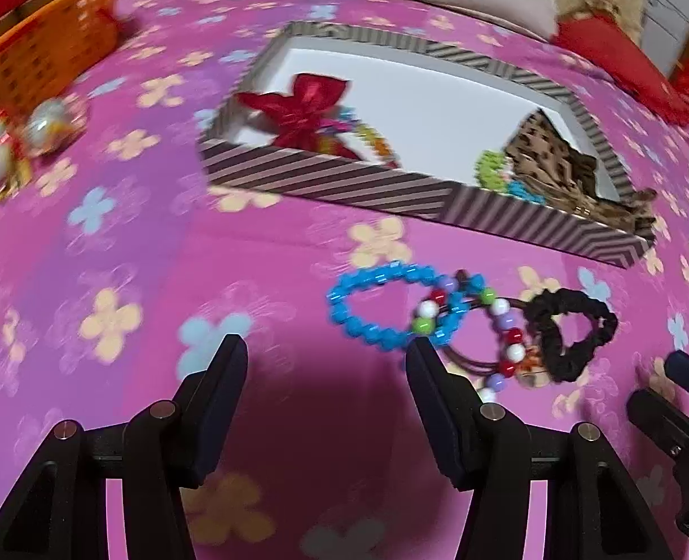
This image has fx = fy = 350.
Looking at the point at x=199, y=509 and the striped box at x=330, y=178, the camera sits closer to the point at x=199, y=509.
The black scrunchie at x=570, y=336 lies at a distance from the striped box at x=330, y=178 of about 17 centimetres.
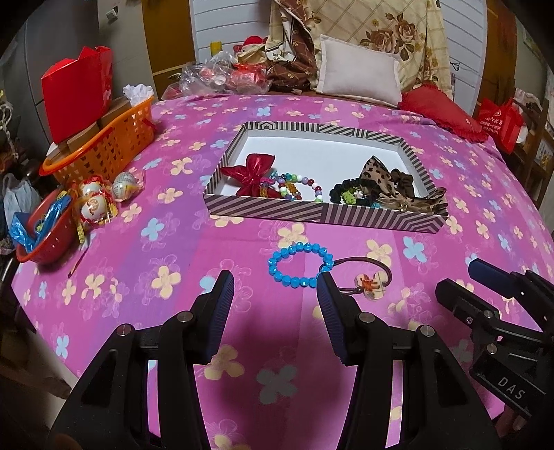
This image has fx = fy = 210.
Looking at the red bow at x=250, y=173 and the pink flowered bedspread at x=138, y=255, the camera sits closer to the pink flowered bedspread.
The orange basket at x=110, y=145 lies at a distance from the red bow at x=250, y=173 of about 32 centimetres.
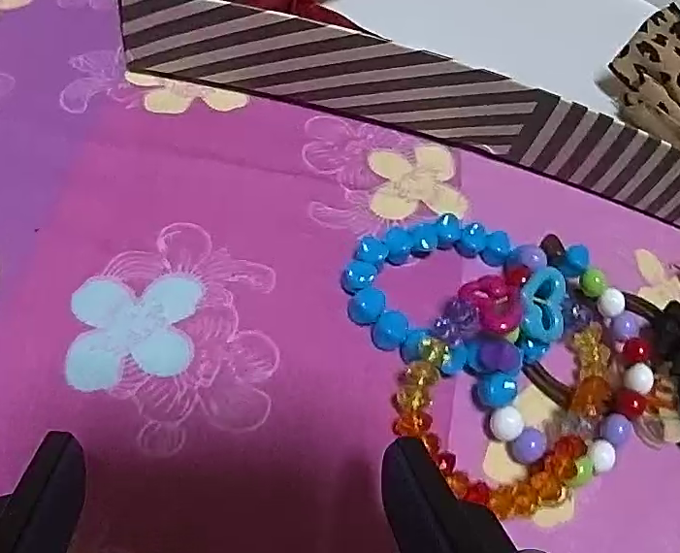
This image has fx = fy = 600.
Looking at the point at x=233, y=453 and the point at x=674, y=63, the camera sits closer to the point at x=233, y=453.
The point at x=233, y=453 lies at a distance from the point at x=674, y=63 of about 25 centimetres.
